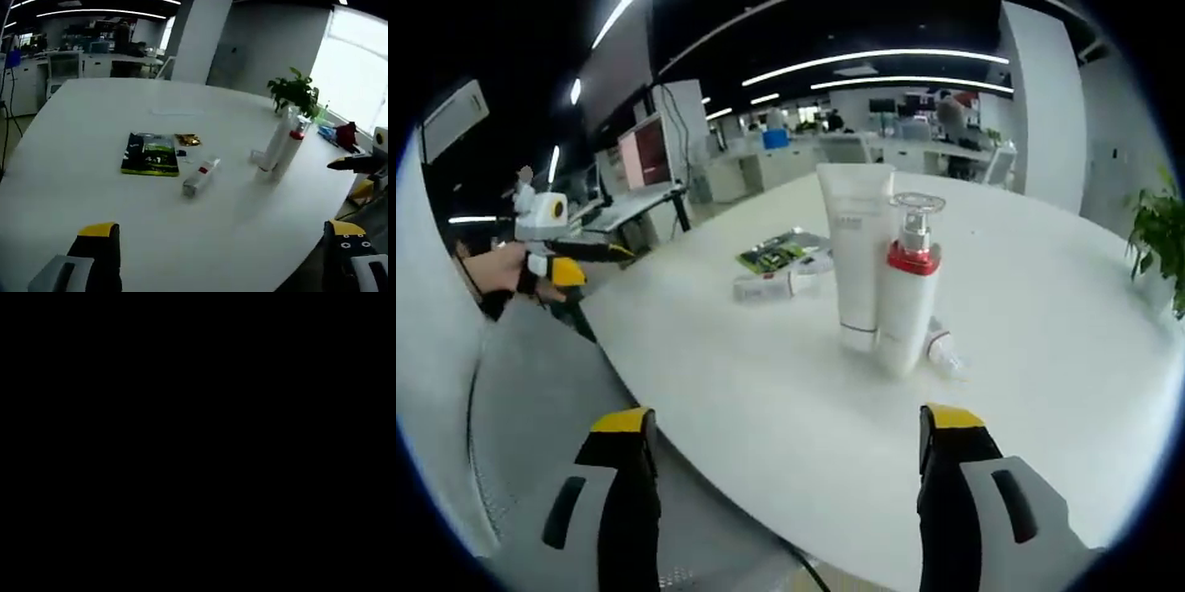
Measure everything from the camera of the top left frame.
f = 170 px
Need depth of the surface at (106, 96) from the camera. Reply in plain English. That's 63.3 centimetres.
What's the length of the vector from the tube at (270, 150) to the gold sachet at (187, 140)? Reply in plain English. Estimated: 22.0 centimetres.
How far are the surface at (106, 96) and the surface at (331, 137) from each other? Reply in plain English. Straight line: 131.8 centimetres.
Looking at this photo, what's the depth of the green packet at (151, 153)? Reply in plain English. Roughly 37.0 centimetres from the viewpoint.
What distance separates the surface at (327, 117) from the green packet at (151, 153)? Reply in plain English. Straight line: 245.2 centimetres.
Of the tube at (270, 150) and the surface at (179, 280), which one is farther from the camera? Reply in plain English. Farther: the tube at (270, 150)
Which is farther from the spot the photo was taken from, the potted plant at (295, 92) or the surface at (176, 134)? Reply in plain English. The potted plant at (295, 92) is the farther one.
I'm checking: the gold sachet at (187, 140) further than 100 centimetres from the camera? no
